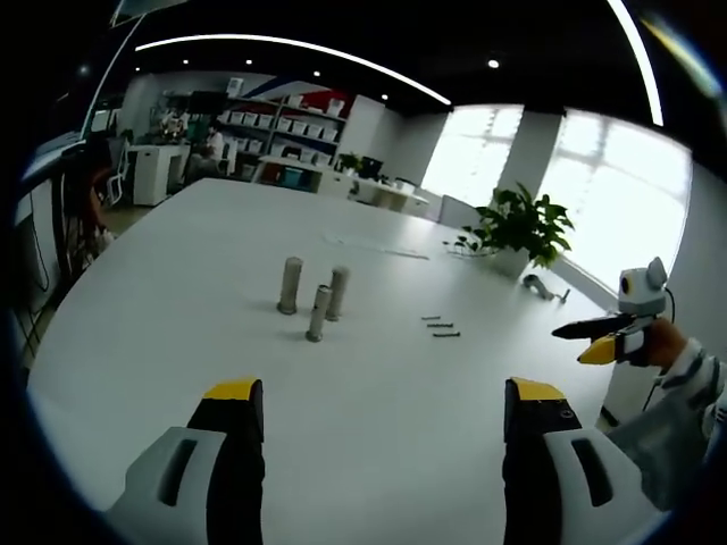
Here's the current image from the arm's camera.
**Question:** I'd like the distance from the camera to the spot at (391, 278).
**Answer:** 45.0 cm

**Question:** Can you measure the spot at (332, 203) to the spot at (442, 151)?
**Answer:** 375.3 cm

**Question:** How far away from the viewer does the spot at (281, 202) sit?
**Answer:** 69.5 cm

